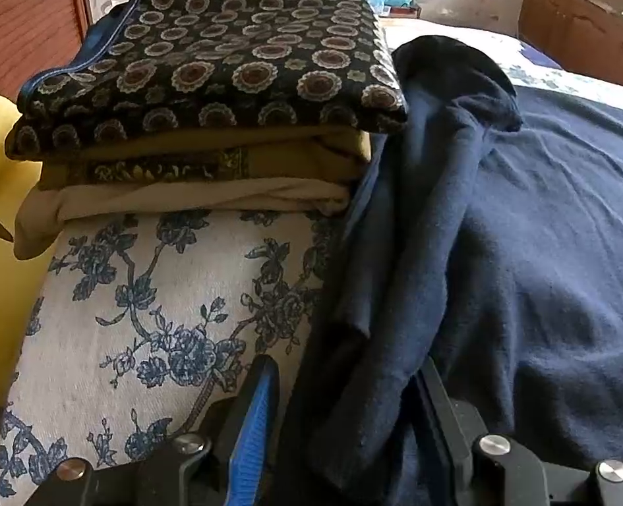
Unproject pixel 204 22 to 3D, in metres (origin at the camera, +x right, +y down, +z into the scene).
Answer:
(-0.061, -0.128, 0.196)

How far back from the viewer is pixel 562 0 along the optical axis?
4.729 ft

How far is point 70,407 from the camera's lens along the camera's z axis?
0.114 m

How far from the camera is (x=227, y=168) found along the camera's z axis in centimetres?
16.5

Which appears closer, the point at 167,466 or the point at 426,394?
the point at 167,466

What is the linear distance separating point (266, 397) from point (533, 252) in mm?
120

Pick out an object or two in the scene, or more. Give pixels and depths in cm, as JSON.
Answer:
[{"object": "dark navy sweater", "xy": [617, 249], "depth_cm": 15.8}, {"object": "floral sheet", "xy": [155, 302], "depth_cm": 14.5}]

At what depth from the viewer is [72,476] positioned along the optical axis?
64 mm

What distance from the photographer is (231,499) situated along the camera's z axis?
0.219 feet

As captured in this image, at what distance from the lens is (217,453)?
7.5 cm

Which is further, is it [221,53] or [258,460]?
[221,53]

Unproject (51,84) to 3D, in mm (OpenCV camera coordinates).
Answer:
(-111, -72, 136)

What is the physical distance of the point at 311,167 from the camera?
0.547 ft

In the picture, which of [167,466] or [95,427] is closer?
[167,466]

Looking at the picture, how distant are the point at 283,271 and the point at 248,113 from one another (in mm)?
61

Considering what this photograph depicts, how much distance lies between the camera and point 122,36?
18.1 cm

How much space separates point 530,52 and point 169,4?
1.425m

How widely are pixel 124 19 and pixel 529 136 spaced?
0.251 m
